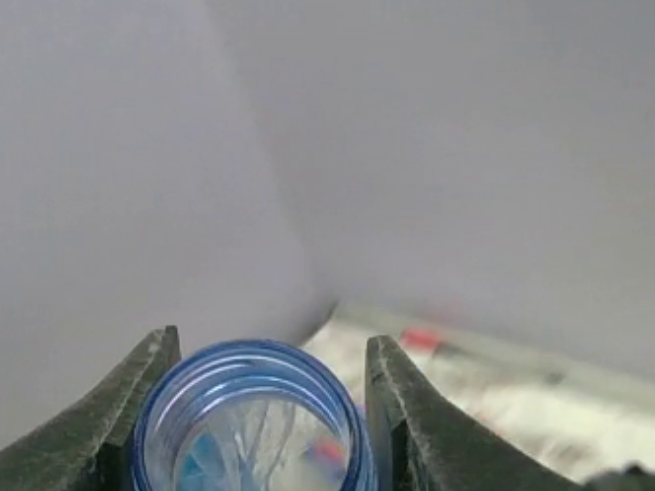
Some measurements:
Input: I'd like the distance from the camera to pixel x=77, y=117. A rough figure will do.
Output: About 83 cm.
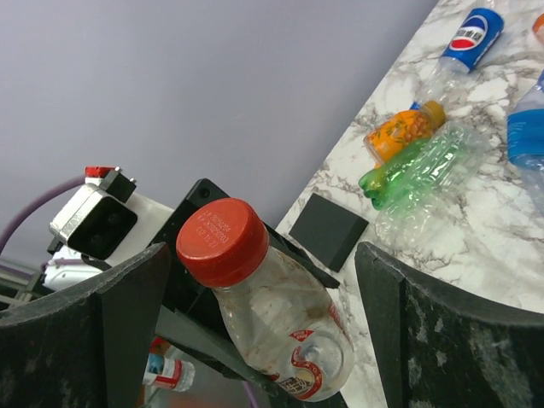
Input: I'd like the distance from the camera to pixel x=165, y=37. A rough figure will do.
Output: About 61 cm.
